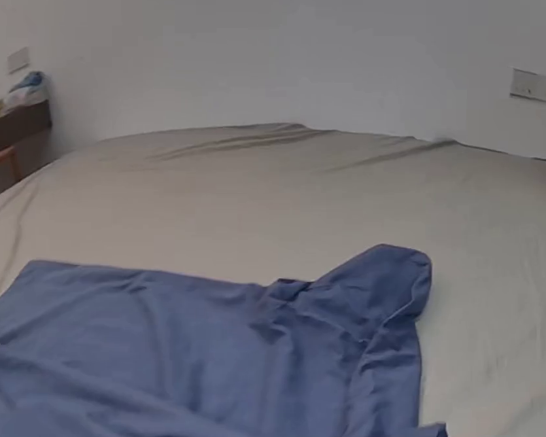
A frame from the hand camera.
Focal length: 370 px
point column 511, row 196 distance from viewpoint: 72.5 cm
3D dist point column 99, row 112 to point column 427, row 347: 165.8 cm
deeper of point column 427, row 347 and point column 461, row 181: point column 461, row 181
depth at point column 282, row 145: 111.3 cm
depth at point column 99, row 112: 155.5 cm
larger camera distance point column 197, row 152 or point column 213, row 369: point column 197, row 152
